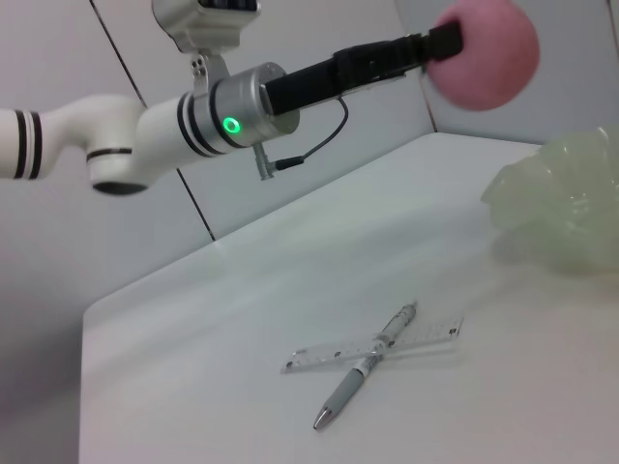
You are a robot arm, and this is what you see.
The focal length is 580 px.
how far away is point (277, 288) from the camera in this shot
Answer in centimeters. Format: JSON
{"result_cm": 64.9}
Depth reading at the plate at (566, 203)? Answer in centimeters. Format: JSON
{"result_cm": 54.7}
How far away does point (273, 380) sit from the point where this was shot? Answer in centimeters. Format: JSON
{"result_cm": 49.0}
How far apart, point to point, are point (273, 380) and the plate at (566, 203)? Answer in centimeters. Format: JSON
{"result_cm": 31.2}
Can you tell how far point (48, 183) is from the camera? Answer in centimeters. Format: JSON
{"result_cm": 78.5}
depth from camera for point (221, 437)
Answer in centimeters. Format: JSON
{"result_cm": 44.7}
